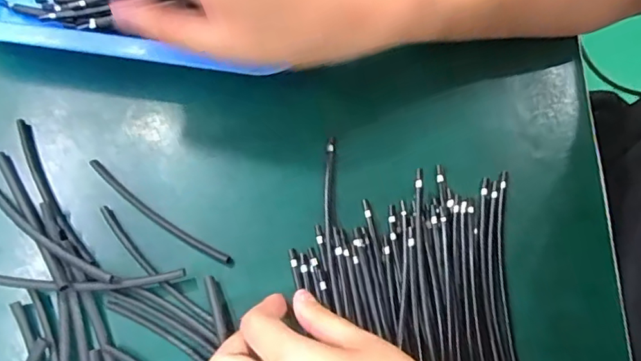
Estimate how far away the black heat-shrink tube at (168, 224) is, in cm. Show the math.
Edge pixels: (89, 163), (233, 266)
Physical span ~ 11.6 cm
Apparent span = sqrt((233 - 89)**2 + (266 - 163)**2) = 177 px
Focal length ~ 510 px
Depth = focal length * physical span / apparent span = 510 * 11.6 / 177 = 33.4 cm
